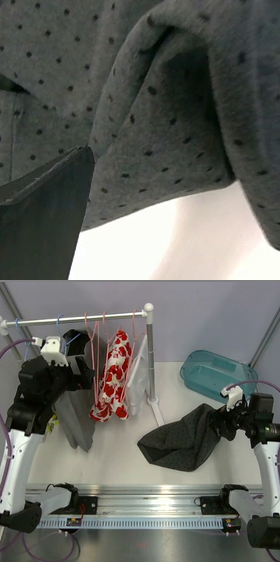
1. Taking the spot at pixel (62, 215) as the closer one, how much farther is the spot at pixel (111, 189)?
110mm behind.
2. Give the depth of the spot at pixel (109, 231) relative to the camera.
Looks like 361mm.
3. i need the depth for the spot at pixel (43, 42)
Around 306mm.
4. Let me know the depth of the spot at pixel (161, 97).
Roughly 195mm.
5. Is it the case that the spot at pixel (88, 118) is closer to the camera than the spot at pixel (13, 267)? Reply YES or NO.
NO
